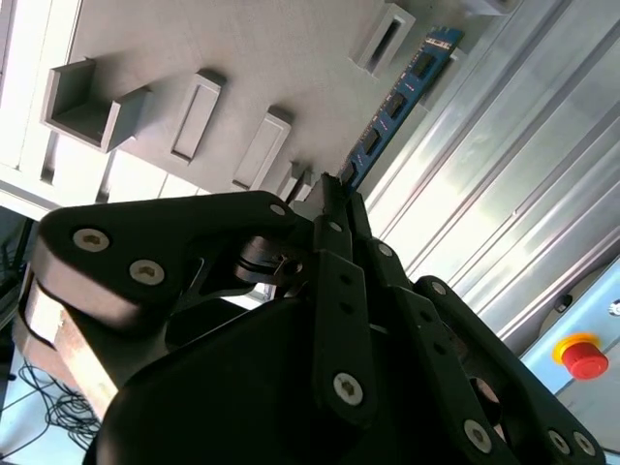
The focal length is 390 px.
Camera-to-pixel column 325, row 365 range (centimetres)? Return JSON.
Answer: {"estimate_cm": 6.9}
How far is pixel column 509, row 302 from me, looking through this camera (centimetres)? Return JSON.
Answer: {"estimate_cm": 32.9}
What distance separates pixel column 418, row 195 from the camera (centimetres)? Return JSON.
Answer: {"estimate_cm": 27.8}
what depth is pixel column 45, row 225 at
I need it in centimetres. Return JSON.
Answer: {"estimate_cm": 7.3}
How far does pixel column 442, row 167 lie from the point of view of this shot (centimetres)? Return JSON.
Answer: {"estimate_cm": 26.7}
